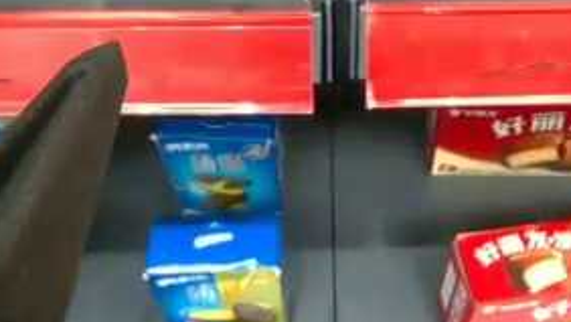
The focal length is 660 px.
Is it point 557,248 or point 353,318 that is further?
point 353,318

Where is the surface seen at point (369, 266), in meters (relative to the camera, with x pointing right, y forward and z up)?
(0.077, 0.605, -0.094)

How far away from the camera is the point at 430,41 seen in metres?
0.23

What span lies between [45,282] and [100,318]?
52.9 centimetres

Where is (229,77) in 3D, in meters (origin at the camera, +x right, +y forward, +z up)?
(-0.020, 0.243, 0.031)

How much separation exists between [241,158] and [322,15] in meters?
0.33

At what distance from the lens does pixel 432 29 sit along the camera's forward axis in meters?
0.23

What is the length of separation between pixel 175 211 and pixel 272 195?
0.340ft

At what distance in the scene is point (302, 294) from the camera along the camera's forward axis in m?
0.60

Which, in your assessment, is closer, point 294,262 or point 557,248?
point 557,248

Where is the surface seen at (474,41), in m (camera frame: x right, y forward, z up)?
(0.067, 0.227, 0.042)

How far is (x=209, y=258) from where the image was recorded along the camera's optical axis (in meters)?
0.48

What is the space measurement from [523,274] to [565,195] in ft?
0.60

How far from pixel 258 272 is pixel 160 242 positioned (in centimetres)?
7.2

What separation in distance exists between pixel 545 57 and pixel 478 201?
1.372 feet

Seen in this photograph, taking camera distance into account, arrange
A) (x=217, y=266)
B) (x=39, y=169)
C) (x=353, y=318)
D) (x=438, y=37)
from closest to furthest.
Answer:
(x=39, y=169)
(x=438, y=37)
(x=217, y=266)
(x=353, y=318)

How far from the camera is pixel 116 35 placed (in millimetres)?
237

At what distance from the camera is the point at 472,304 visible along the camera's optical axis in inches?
19.04

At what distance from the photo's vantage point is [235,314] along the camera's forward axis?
21.29 inches

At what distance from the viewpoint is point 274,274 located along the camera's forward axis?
0.48m

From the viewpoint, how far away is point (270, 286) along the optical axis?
49.5 cm

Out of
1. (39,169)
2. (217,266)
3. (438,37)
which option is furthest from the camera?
(217,266)

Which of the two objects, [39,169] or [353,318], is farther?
[353,318]
